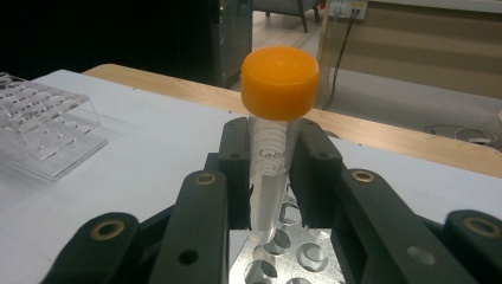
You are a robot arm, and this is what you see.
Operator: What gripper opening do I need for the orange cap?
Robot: Just about 17 millimeters.
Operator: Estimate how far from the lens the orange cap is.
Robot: Roughly 57 millimeters from the viewpoint.
